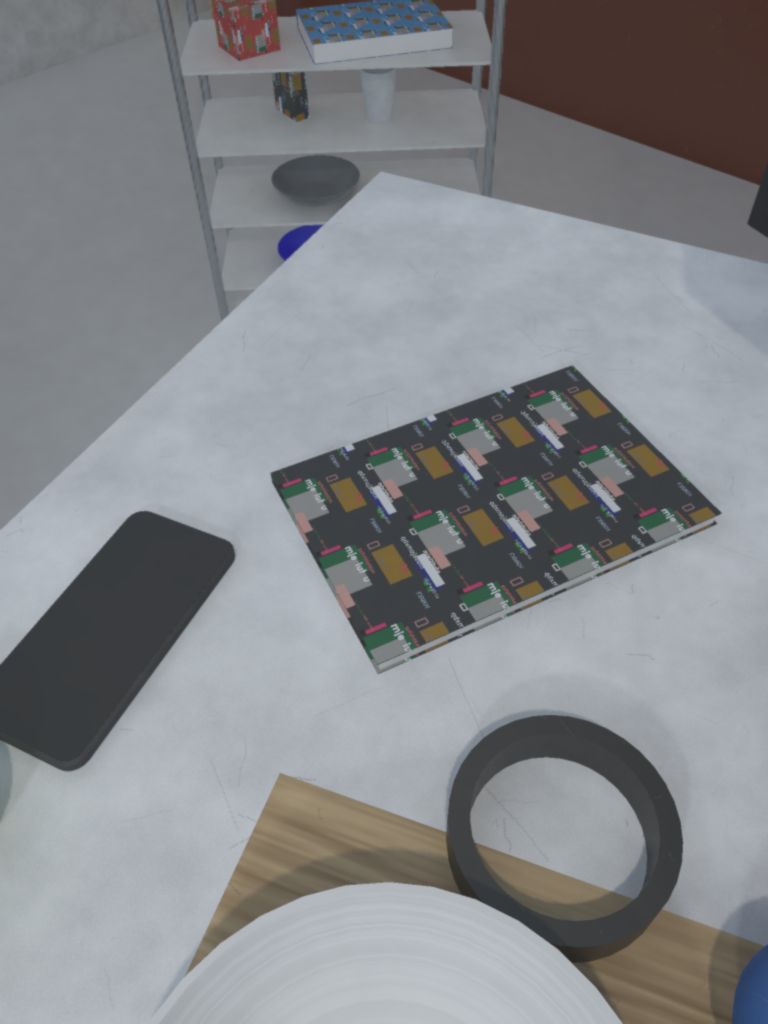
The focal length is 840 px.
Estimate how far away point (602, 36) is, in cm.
234.4
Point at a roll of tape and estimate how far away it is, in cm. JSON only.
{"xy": [619, 773], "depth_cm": 36.5}
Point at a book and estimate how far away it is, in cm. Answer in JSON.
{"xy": [485, 512], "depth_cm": 46.9}
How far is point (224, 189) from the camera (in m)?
1.743
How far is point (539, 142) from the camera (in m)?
2.466
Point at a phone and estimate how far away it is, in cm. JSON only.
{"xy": [106, 637], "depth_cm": 42.3}
